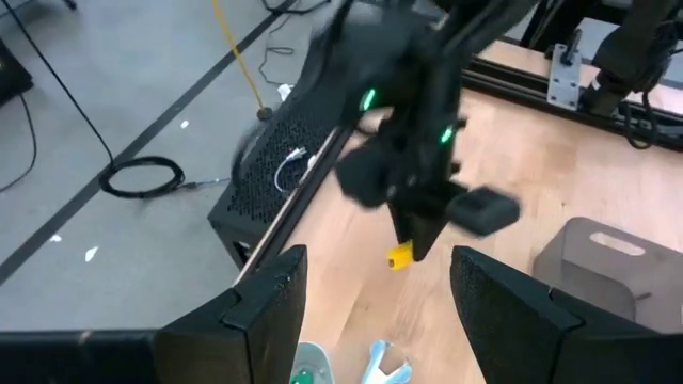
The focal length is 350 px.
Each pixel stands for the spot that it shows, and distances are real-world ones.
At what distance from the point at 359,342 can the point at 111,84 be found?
209.5 centimetres

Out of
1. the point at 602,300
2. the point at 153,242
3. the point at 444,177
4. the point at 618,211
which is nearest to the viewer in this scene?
the point at 444,177

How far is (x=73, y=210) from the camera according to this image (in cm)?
141.0

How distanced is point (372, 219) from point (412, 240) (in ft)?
0.394

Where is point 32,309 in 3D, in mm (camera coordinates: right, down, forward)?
(-1084, 398, 1189)

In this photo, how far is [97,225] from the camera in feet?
4.515

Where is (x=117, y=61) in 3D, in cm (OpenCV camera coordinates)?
(-130.3, -77.3, 196.8)

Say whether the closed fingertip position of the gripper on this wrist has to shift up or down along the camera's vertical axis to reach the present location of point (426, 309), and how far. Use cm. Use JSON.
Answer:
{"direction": "down", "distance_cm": 11.7}

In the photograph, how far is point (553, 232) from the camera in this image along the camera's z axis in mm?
477

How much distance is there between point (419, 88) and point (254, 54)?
6.718ft

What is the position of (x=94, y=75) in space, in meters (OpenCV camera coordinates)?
(-1.387, -0.669, 1.897)

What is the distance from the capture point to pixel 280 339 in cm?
7.8

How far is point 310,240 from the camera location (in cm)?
45.4

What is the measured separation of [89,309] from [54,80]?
139.0 cm

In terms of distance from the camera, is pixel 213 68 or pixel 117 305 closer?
pixel 117 305

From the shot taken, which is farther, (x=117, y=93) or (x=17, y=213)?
(x=117, y=93)

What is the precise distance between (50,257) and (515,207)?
163.5 cm

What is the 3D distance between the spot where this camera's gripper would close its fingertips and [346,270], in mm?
333

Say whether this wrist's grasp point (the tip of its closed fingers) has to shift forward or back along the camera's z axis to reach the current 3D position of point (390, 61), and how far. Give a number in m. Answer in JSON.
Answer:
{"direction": "forward", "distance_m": 0.115}

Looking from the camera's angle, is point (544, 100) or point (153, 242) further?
point (153, 242)

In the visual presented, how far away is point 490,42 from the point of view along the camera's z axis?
0.225 meters

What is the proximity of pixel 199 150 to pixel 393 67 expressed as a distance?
1560mm

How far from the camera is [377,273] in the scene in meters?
0.434

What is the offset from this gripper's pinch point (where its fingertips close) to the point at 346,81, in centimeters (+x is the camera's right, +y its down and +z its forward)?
(-0.9, -9.3, 11.5)

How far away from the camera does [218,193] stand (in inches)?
58.05

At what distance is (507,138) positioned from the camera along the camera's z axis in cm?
57.2

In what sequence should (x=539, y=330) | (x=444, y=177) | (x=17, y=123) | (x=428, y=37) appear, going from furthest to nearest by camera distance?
(x=17, y=123)
(x=444, y=177)
(x=428, y=37)
(x=539, y=330)
